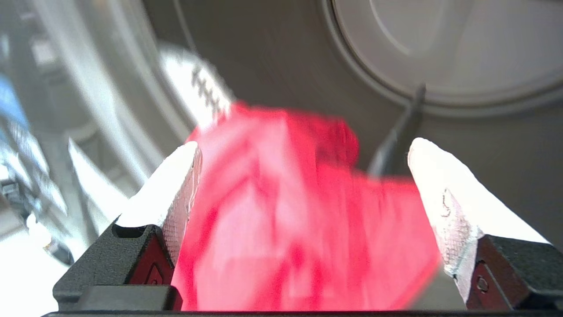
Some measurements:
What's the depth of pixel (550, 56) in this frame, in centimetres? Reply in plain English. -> In camera coordinates, pixel (550, 56) has a depth of 56.0 centimetres.
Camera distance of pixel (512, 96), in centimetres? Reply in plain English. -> Relative to the camera, pixel (512, 96) sits at a depth of 61.8 centimetres.
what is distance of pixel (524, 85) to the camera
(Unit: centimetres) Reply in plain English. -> The z-distance from the camera to pixel (524, 85) is 60.0 centimetres.
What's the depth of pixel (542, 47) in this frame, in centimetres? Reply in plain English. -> The depth of pixel (542, 47) is 56.2 centimetres.
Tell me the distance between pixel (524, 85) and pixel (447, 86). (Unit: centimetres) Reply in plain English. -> Going straight from pixel (524, 85) to pixel (447, 86) covers 14.5 centimetres.
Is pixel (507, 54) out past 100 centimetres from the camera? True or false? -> False
